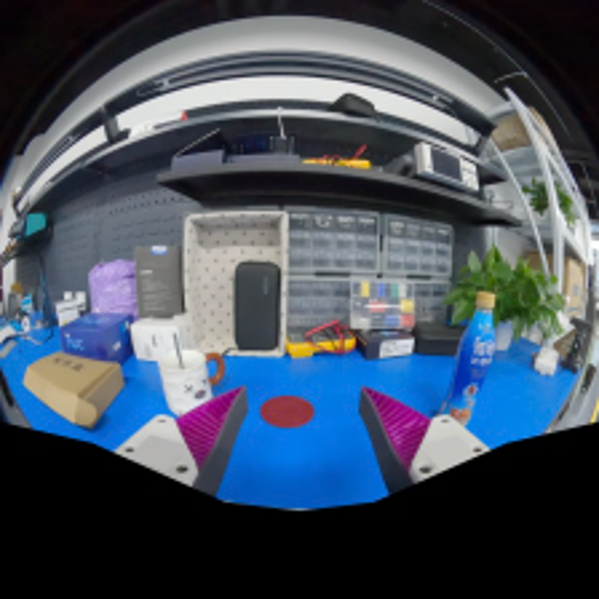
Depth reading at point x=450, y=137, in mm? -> 698 mm
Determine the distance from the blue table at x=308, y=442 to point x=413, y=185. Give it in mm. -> 579 mm
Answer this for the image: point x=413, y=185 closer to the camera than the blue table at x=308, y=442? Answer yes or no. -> No
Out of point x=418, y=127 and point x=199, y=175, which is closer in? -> Point x=199, y=175
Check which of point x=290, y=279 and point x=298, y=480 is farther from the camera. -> Point x=290, y=279
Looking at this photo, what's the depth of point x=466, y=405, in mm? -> 245 mm
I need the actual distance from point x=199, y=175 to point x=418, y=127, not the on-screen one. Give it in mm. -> 887 mm
